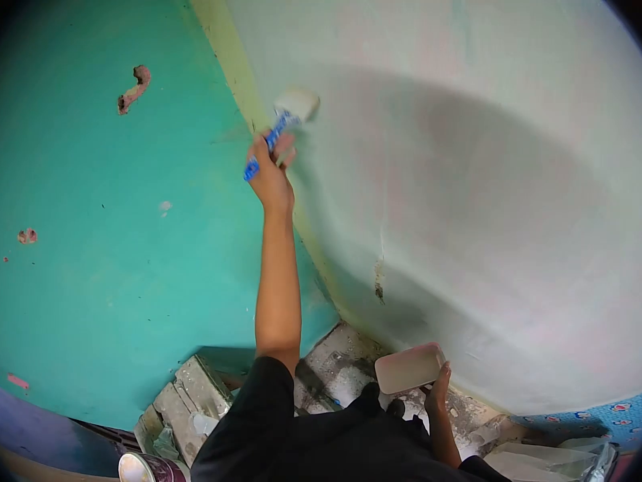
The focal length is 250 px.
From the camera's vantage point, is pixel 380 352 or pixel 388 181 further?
pixel 380 352

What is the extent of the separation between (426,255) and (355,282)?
0.446 metres

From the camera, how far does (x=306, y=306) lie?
3.893ft

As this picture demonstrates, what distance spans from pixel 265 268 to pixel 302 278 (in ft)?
2.230

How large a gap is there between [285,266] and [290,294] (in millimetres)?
48

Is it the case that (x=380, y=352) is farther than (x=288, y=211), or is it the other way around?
(x=380, y=352)

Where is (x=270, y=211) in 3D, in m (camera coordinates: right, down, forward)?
(-0.079, -0.047, 0.386)

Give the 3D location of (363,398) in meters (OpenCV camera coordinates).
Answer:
(0.242, 0.884, 1.173)

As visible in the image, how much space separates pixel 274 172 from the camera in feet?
1.226

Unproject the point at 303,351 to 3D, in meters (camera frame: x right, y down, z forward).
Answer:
(-0.112, 0.693, 1.448)

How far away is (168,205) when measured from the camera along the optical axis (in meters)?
0.539

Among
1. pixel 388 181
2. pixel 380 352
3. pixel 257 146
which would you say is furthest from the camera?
pixel 380 352

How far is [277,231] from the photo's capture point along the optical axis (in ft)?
1.285

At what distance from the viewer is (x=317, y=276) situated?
3.683 ft

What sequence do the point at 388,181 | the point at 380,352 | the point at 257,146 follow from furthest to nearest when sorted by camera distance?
the point at 380,352
the point at 388,181
the point at 257,146

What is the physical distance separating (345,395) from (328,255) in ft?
3.270

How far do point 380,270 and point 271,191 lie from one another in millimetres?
448

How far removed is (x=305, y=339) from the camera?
4.487 feet

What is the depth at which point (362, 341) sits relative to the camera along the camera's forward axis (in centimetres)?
155.1

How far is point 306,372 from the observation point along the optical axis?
1.513 meters

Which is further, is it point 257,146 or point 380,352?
point 380,352

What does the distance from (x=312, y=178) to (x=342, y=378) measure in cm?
132.8

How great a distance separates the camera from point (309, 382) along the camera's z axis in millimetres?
1445
